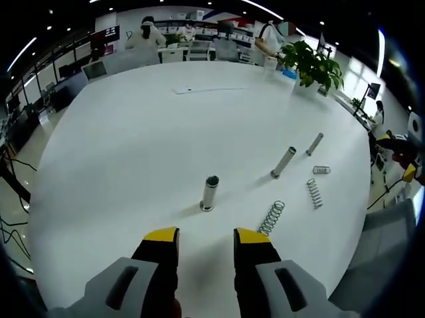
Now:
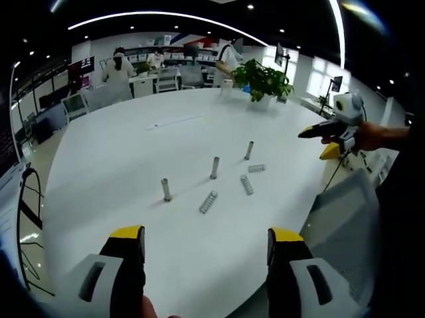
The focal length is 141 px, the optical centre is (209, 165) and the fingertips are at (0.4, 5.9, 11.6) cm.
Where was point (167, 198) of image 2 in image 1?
[205, 205]
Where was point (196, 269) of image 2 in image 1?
out of view
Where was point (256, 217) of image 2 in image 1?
[330, 243]
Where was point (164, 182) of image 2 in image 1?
[211, 184]
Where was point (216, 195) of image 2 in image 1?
[282, 206]
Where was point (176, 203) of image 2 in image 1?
[220, 213]
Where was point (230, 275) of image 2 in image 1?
out of view
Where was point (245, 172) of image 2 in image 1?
[310, 174]
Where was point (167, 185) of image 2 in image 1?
[213, 189]
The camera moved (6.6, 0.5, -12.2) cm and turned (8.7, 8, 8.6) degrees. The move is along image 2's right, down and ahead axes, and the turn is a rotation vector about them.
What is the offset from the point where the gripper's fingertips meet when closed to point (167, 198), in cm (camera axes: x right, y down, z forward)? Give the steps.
Match in image 1: (205, 205)
Lens distortion: small
Corrected for the turn = (205, 205) rotated by (-8.7, -8, -8.6) degrees = (192, 232)
Shift in y = 232 - 198 = 34 px
Pixels from centre = 232 - 165 = 67 px
Depth = (focal length * move down - pixels from centre * move ahead) / shift = (141 * 0.5 - 67 * (-12.2)) / 34 = (70.5 - (-817.4)) / 34 = 887.9 / 34 = 26.1 cm
Right of the camera ~ -8.2 cm
Down from the camera ~ 6.5 cm
From the fingertips = (right, down, depth) - fingertips = (-8.2, 6.5, 26.1) - (0.4, 5.9, 11.6) = (-8.6, 0.6, 14.5) cm
Between the fingers? no
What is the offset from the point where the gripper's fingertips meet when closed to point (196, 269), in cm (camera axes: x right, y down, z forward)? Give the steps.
Match in image 1: out of view, so can't triangulate
Depth by eye ~ 17.7 cm
Right of the camera ~ -2.0 cm
Down from the camera ~ 16.6 cm
From the fingertips = (right, down, depth) - fingertips = (-2.0, 16.6, 17.7) - (0.4, 5.9, 11.6) = (-2.4, 10.7, 6.1) cm
Between the fingers? no
